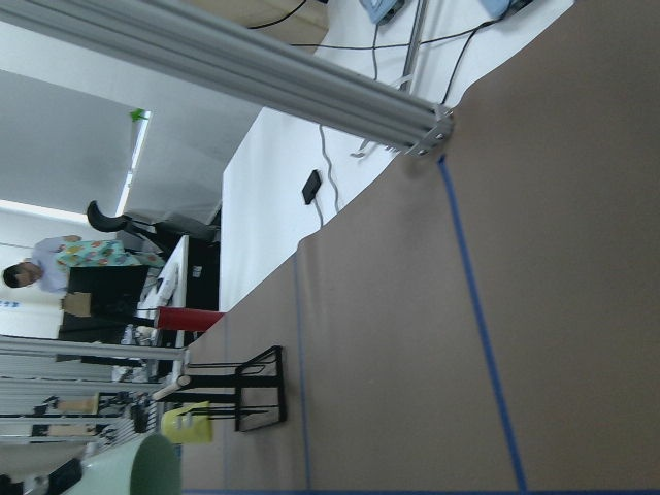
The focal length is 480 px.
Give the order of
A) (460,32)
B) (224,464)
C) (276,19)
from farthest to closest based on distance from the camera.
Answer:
1. (276,19)
2. (224,464)
3. (460,32)

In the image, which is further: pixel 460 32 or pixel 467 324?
pixel 460 32

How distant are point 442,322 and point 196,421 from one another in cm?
56.1

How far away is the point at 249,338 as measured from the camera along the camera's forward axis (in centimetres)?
101.7

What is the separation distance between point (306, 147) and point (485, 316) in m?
0.792

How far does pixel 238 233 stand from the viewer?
1533 mm

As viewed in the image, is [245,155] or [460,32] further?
[245,155]

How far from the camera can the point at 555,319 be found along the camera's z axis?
39.3cm

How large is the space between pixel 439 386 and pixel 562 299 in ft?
0.550

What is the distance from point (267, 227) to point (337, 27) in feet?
1.767

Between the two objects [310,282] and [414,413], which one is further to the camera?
[310,282]

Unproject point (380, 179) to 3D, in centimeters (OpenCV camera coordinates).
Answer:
(6.9, -9.1, 65.7)

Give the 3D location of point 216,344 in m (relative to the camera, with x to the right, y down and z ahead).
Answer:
(-0.293, 0.254, 1.219)

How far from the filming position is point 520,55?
471 mm

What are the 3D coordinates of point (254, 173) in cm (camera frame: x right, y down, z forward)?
(-23.8, -22.6, 149.2)

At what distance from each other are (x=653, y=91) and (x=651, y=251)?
121 mm

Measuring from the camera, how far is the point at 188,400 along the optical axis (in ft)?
3.111

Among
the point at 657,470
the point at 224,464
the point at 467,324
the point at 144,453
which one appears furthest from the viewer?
the point at 224,464

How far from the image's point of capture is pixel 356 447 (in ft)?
2.008

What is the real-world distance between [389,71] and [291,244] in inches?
18.22

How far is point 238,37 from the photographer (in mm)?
419

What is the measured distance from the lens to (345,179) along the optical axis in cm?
96.3

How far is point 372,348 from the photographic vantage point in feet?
2.016
